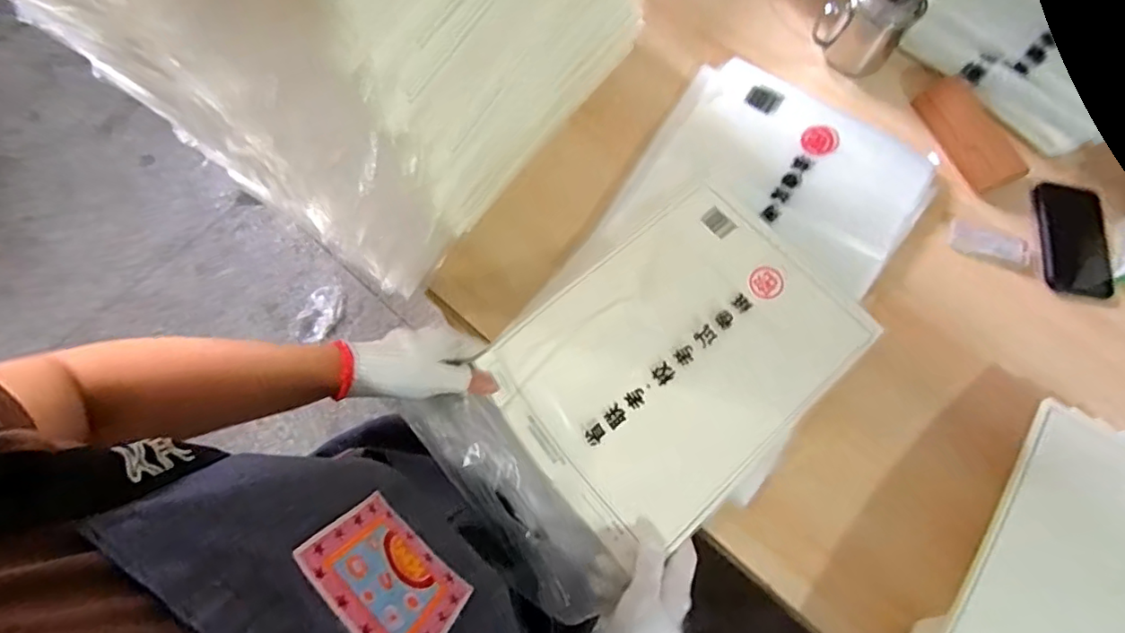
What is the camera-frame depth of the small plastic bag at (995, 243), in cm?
66.8
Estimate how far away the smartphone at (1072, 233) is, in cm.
68.6
